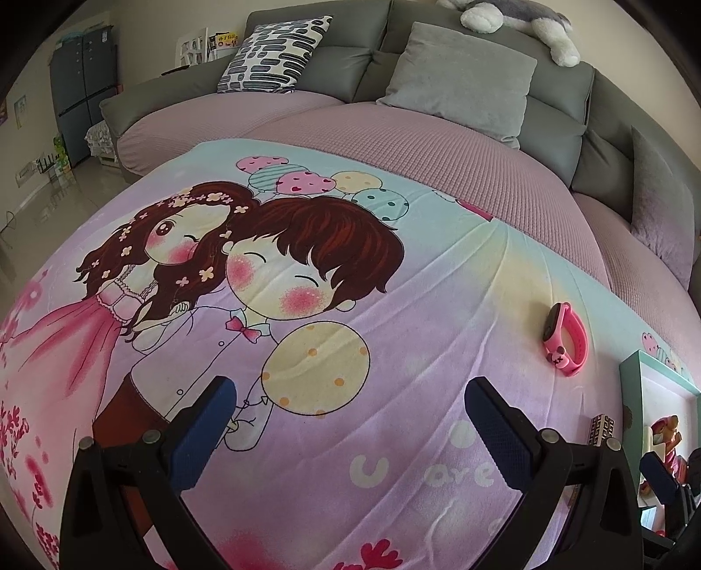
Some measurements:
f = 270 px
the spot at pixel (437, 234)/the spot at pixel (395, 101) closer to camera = spot at pixel (437, 234)
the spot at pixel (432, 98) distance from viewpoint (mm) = 530
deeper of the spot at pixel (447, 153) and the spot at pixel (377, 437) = spot at pixel (447, 153)
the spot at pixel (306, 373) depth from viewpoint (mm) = 157
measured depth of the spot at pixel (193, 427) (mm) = 70
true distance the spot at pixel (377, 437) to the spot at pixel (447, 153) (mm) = 454
